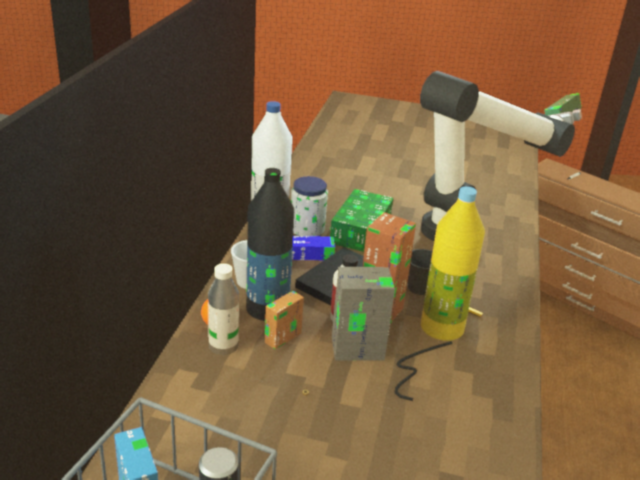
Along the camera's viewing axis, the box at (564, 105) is two hundred ten centimetres out.
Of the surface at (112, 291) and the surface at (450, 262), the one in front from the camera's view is the surface at (450, 262).
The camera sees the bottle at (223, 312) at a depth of one hundred thirty-six centimetres.
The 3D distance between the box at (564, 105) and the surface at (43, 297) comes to one hundred forty-five centimetres.
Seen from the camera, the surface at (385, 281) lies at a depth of one hundred thirty-six centimetres.
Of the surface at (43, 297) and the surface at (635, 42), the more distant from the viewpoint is the surface at (635, 42).
